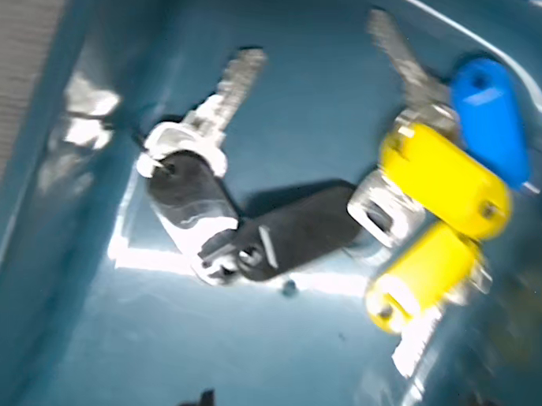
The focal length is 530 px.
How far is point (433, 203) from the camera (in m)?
0.182
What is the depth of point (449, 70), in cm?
18.1
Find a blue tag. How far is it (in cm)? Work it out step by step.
Position in the image: (484, 99)
Edges: (472, 61), (509, 185)
Size in pixels = sqrt((509 - 472)**2 + (185 - 61)**2) = 129 px
True size ~ 4.3 cm
Depth = focal length * true size / size in pixels = 530 * 4.3 / 129 = 17.7 cm
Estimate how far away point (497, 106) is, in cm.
17.9
